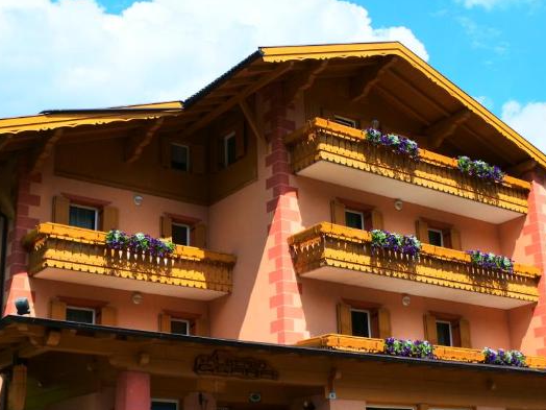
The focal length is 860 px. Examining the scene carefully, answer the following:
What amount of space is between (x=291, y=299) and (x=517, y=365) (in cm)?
850

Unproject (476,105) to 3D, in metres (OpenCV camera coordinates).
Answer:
(6.98, -3.39, 30.21)

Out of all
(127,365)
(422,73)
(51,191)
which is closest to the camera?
(127,365)

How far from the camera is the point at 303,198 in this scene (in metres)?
26.2

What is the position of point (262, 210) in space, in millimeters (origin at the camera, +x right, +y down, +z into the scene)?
(-335, 158, 25936)

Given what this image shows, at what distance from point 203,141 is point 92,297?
7313mm

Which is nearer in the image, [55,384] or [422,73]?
[55,384]

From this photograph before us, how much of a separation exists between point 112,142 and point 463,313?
43.4 ft

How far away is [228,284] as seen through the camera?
2594cm

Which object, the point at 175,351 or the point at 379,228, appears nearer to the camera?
the point at 175,351

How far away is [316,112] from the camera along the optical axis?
27.6m

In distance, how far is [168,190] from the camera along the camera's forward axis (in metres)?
27.3

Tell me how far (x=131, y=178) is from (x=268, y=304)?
18.8 ft

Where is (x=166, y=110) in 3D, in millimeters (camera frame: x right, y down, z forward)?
(-3071, -2721, 24748)

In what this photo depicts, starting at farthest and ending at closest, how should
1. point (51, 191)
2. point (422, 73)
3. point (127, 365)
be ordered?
1. point (422, 73)
2. point (51, 191)
3. point (127, 365)

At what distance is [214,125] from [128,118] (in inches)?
206

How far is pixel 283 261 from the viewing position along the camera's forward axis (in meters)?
24.7

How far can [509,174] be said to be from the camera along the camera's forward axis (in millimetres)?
32666

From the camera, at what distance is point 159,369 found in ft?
65.4

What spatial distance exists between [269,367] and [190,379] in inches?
79.9

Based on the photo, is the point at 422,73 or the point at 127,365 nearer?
the point at 127,365

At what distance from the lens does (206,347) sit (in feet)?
66.9

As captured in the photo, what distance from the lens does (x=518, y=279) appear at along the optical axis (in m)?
29.8
